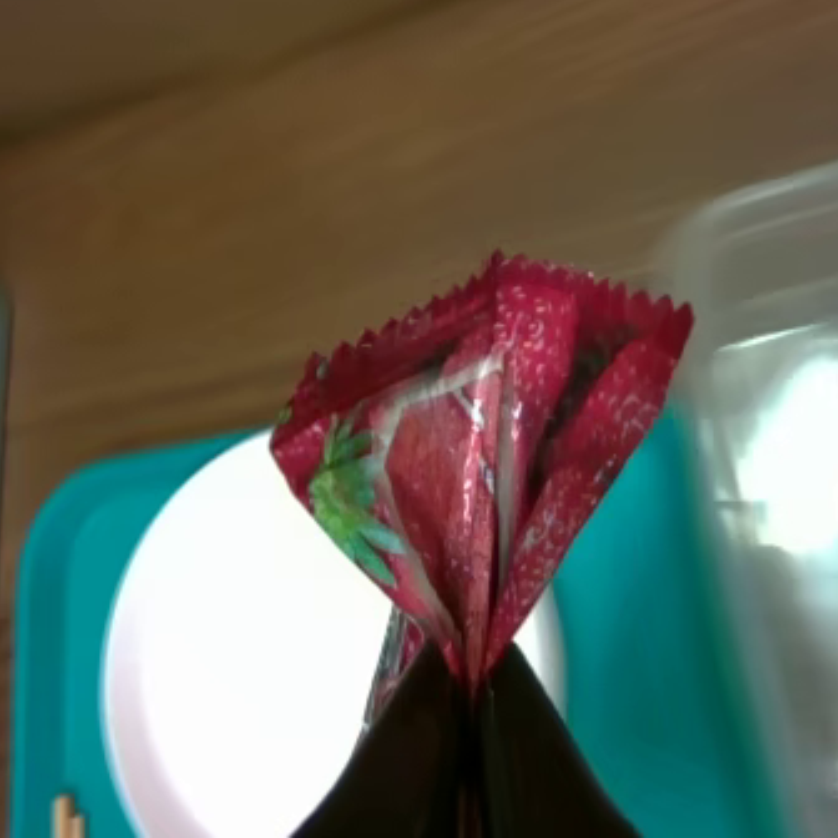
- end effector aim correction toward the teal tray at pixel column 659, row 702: 6.4cm to the right, then 13.9cm down.
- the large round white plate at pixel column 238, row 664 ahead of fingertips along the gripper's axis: 17.0cm.
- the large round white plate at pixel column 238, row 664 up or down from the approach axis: Down.
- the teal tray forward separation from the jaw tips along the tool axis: 13.2cm.
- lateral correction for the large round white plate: Left.
